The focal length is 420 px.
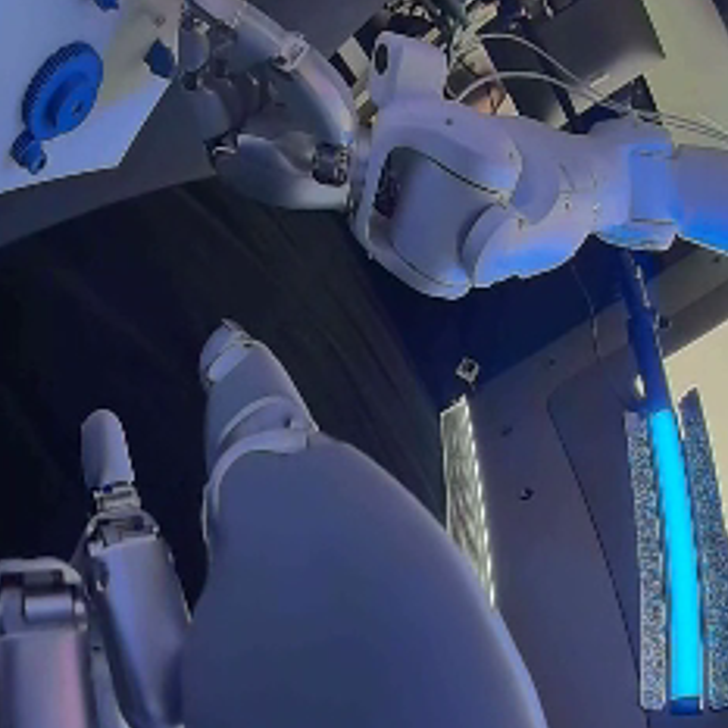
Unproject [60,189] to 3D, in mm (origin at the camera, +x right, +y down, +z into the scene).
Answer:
(-280, -162, 343)

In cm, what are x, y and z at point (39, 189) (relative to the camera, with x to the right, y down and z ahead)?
(-27.7, -15.2, 30.7)

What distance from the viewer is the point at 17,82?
18.6cm

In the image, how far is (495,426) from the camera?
2563mm

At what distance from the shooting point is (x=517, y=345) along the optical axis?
283.3cm

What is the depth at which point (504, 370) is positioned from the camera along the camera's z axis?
2.855m

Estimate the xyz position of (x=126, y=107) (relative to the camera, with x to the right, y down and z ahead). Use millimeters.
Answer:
(-191, -200, 327)

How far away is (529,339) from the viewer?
2.831 meters

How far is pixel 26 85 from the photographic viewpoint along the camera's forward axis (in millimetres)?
195

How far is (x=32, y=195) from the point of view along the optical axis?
11.97 inches

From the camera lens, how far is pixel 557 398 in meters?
2.447

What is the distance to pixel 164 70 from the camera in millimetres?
297
